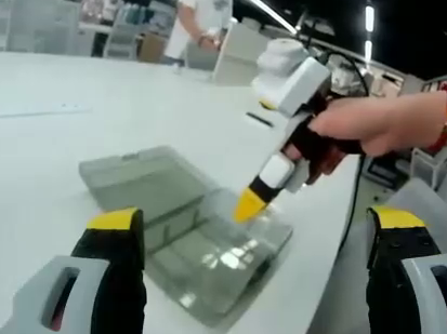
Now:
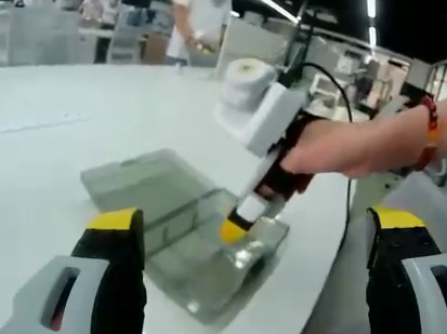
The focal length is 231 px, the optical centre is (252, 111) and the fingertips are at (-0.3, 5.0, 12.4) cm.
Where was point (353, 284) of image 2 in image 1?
[353, 288]
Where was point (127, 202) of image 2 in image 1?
[126, 199]
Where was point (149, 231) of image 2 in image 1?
[150, 229]
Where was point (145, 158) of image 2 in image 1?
[145, 154]
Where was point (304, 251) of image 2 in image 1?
[306, 254]
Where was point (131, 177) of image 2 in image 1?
[131, 173]
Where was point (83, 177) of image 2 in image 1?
[82, 170]
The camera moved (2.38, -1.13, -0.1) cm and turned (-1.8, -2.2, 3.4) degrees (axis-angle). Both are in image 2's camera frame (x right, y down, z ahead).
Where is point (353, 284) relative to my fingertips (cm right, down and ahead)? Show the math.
In image 1: (353, 288)
Lens distortion: too large to triangulate
Depth by eye: about 21.4 cm
Right of the camera: about 13.2 cm
Down from the camera: about 22.6 cm
Offset = (right, down, depth) - fingertips = (13.2, 22.6, 21.4) - (-0.3, 5.0, 12.4) = (13.5, 17.6, 9.0) cm
Is that point where the fingertips would close? no
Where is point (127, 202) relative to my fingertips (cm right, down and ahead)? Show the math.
In image 1: (126, 199)
Lens distortion: too large to triangulate
Depth by eye: about 24.1 cm
Right of the camera: about -15.7 cm
Down from the camera: about 11.4 cm
Offset = (right, down, depth) - fingertips = (-15.7, 11.4, 24.1) - (-0.3, 5.0, 12.4) = (-15.4, 6.4, 11.7) cm
Is that point where the fingertips would close? no
